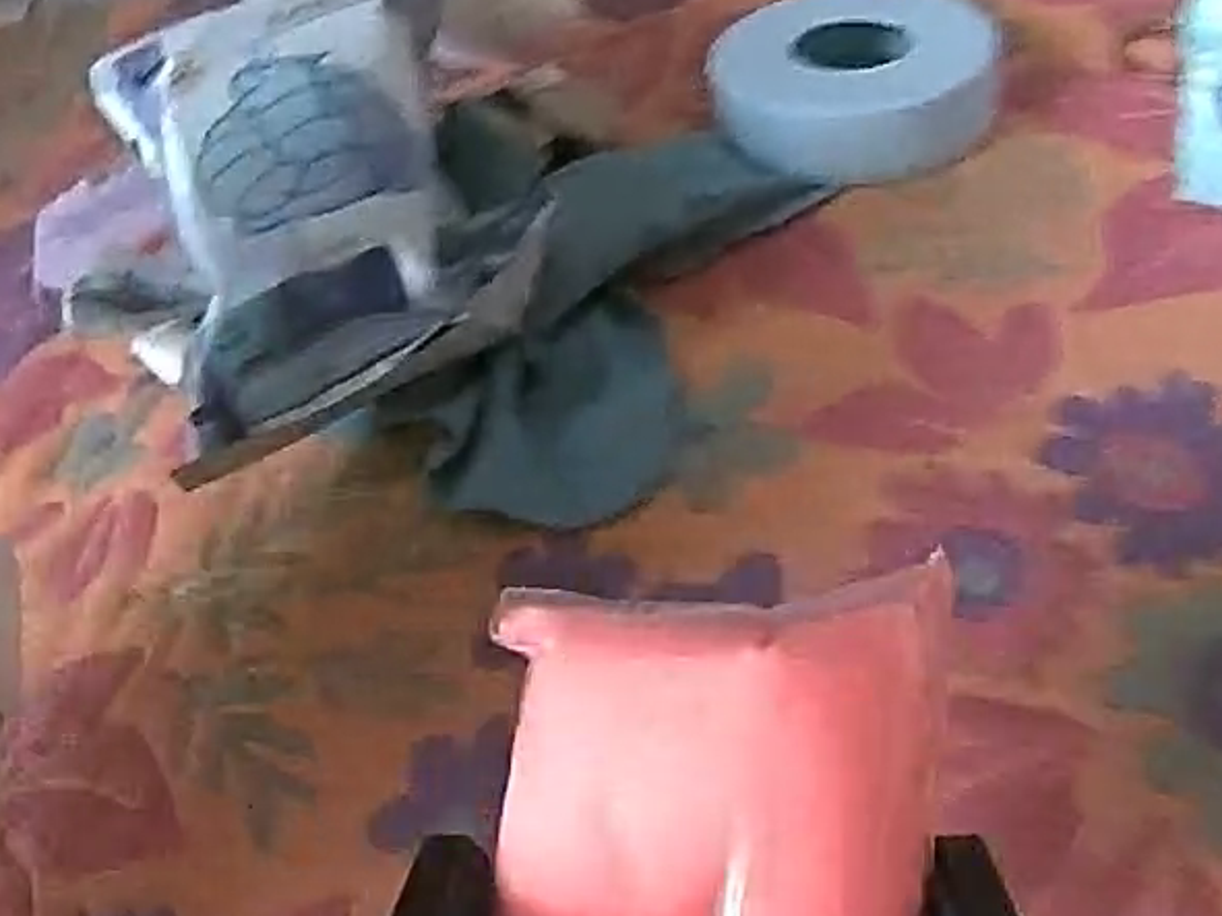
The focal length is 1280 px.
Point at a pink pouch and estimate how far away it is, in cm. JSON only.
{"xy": [718, 857], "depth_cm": 11.0}
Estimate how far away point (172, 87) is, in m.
0.24
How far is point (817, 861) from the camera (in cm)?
10.9
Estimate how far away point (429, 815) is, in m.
0.19
